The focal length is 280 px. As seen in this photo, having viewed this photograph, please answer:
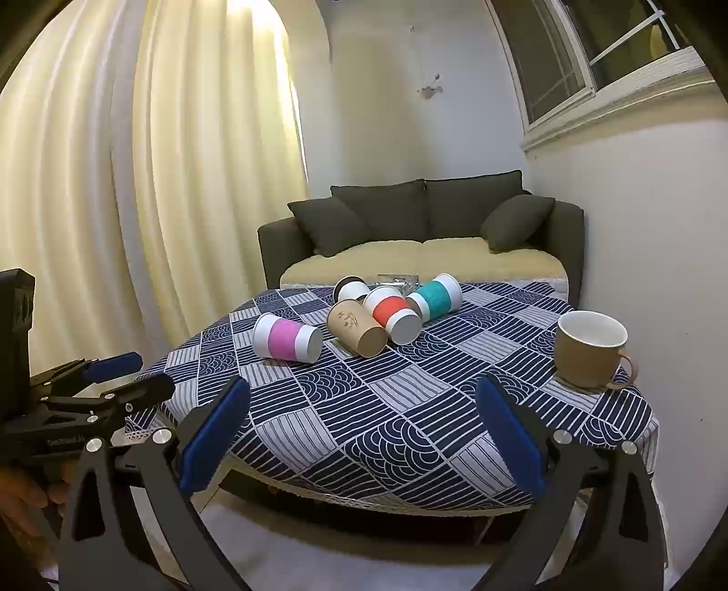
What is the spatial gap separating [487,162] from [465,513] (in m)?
1.62

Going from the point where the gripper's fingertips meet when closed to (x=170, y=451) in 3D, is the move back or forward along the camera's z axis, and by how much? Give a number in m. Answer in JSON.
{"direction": "back", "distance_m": 0.065}

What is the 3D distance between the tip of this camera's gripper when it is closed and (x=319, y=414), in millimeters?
199

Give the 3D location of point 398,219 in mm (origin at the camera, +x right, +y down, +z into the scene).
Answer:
(203, -437, 1429)

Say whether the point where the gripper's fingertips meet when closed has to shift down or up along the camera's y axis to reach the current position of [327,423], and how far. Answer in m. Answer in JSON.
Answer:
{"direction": "down", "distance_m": 0.097}

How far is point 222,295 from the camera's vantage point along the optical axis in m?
1.18

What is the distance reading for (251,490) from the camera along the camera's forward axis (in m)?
0.57

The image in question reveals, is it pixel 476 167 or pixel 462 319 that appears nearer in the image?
pixel 462 319

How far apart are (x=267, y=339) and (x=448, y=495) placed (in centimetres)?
31.7

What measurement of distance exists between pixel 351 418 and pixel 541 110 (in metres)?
1.48

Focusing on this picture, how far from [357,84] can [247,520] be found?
82.45 inches

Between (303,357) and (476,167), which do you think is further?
(476,167)

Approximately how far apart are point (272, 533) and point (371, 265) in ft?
3.13

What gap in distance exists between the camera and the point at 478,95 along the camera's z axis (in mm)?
1179

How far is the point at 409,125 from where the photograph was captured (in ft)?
4.53

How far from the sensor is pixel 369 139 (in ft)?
4.85

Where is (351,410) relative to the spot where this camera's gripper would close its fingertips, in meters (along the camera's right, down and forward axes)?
(-0.012, 0.087, 0.171)

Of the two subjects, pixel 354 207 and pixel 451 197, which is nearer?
pixel 451 197

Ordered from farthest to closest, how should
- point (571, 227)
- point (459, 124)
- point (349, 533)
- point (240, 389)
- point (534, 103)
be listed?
point (459, 124), point (534, 103), point (571, 227), point (349, 533), point (240, 389)

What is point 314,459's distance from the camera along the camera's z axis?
0.26 m

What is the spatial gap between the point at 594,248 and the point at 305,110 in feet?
5.91

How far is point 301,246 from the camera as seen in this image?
1.28 m

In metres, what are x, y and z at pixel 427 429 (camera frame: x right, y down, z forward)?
(0.065, 0.126, 0.250)

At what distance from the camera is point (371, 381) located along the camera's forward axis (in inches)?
13.74

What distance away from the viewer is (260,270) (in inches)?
55.99

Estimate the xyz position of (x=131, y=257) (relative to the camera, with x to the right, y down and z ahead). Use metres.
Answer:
(-0.727, -0.139, 0.657)

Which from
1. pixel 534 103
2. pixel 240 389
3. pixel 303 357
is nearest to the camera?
pixel 240 389
